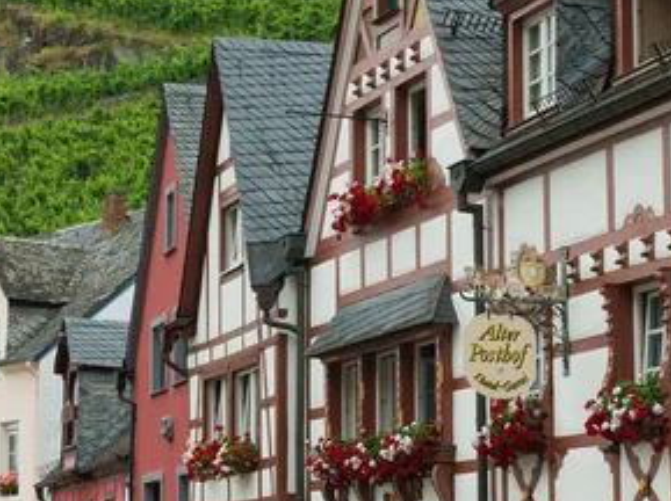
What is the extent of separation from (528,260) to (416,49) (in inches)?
169

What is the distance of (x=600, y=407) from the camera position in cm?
1847

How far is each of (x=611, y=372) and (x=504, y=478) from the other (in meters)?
2.49

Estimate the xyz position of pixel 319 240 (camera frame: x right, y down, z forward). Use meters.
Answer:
(-0.17, -0.11, 25.85)

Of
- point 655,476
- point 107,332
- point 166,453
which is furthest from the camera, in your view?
point 107,332

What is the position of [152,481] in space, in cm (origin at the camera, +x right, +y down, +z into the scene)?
(-259, 326, 3400)

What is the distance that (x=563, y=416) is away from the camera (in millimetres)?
19803

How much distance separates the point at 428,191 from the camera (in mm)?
22641

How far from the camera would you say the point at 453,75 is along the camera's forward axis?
878 inches

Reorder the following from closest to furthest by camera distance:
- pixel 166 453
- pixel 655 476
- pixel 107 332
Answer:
pixel 655 476 < pixel 166 453 < pixel 107 332

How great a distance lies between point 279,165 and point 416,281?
5.92m

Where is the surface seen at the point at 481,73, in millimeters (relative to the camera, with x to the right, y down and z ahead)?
(1357, -1649, 22340)

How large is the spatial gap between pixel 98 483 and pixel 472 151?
57.6 ft

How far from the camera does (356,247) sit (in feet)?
81.1

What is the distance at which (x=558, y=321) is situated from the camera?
1979cm

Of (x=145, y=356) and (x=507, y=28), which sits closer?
(x=507, y=28)

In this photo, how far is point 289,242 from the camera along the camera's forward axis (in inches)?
1026

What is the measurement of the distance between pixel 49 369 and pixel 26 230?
3662 centimetres

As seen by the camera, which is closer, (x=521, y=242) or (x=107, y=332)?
(x=521, y=242)

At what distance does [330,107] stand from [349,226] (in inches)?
72.4

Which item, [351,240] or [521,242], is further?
[351,240]

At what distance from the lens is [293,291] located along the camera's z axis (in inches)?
1039

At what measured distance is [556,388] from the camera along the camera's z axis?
19.9 metres
